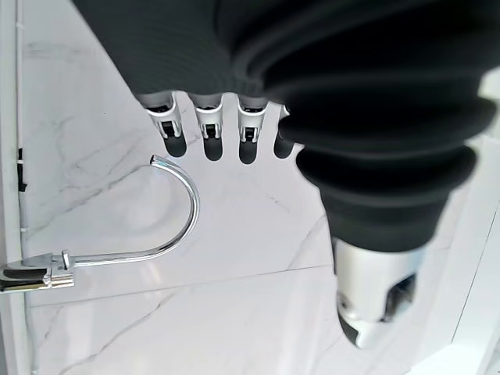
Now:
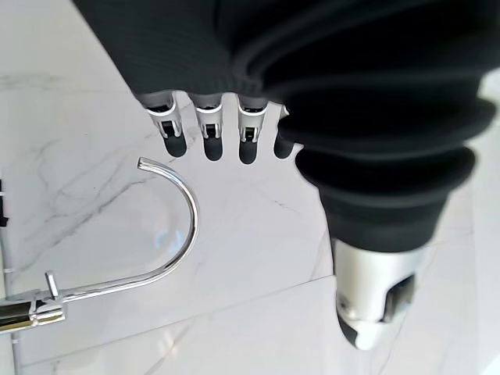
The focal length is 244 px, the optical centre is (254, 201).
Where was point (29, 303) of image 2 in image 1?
[44, 270]
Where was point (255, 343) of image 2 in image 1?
[227, 313]
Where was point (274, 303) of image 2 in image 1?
[251, 284]
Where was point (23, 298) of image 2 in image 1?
[39, 265]
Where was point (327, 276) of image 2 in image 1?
[303, 269]
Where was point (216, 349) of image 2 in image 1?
[194, 314]
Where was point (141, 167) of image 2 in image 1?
[154, 164]
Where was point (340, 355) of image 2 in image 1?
[298, 332]
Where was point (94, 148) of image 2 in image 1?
[110, 128]
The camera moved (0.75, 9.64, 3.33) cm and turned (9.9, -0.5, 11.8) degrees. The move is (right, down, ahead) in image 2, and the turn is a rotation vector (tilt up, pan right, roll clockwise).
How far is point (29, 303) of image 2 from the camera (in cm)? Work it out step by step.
Same point in image 1: (44, 270)
Lens distortion: small
With the camera's turn undone = (44, 270) rotated by (-9.9, 0.5, -11.8) degrees = (55, 363)
Parallax in y = 363 - 303 = 60 px
Pixels from centre = 363 - 201 = 162 px
Depth = (focal length × move down - pixels from centre × move ahead) / parallax = (244 × 9.64 - 162 × 3.33) / 60 = (2352.16 - 539.46) / 60 = 1812.7 / 60 = 30.2 cm
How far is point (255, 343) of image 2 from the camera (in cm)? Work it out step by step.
Same point in image 1: (227, 313)
Lens distortion: small
With the camera's turn undone = (227, 313) rotated by (-9.9, 0.5, -11.8) degrees = (257, 372)
Parallax in y = 372 - 343 = 29 px
Pixels from centre = 372 - 201 = 171 px
Depth = (focal length × move down - pixels from centre × move ahead) / parallax = (244 × 9.64 - 171 × 3.33) / 29 = (2352.16 - 569.43) / 29 = 1782.73 / 29 = 61.5 cm
